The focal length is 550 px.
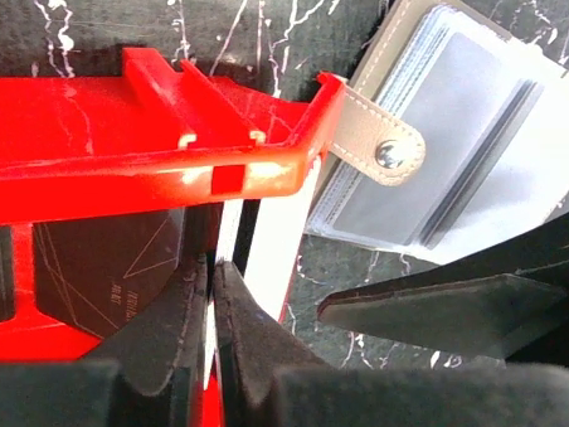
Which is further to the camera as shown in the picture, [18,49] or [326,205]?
[326,205]

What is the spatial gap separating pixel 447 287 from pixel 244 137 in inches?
4.16

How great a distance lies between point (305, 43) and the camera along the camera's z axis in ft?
0.614

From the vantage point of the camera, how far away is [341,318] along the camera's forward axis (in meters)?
0.201

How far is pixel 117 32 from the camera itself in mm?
156

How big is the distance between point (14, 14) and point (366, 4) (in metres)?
0.114

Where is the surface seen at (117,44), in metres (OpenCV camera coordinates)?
(-0.050, -0.051, 0.157)

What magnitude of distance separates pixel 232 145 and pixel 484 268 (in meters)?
0.110

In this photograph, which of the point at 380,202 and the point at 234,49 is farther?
the point at 380,202

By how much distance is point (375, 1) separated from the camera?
0.626ft

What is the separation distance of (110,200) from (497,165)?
201 mm

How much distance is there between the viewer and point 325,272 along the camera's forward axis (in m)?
0.257

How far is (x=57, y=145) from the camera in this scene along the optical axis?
107mm

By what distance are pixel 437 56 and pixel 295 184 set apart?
0.110 m

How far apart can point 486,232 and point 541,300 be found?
98mm

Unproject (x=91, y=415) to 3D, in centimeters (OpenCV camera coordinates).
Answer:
(-1.2, 1.2, 3.2)

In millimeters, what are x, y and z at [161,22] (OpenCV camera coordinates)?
(-37, -58, 160)

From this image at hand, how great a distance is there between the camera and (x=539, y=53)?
23.9 centimetres

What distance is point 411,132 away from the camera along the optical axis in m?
0.189

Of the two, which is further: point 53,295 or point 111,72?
point 53,295

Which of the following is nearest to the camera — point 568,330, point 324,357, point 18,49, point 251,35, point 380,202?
point 18,49

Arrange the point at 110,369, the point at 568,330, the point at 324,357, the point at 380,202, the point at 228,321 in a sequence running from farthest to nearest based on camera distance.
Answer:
the point at 324,357, the point at 380,202, the point at 568,330, the point at 228,321, the point at 110,369

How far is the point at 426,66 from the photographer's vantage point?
19.8 centimetres
